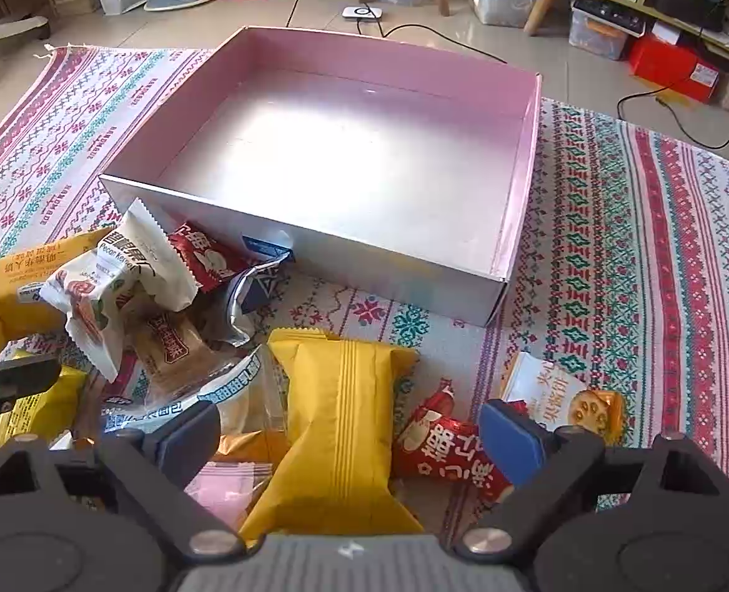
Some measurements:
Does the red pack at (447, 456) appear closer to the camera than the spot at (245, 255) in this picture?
Yep
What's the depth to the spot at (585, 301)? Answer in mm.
234 mm
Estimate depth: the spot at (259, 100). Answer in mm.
357 mm
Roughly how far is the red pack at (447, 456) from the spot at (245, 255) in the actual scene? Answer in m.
0.156 m
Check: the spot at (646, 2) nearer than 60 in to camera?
Yep
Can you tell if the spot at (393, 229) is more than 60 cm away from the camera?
Nope
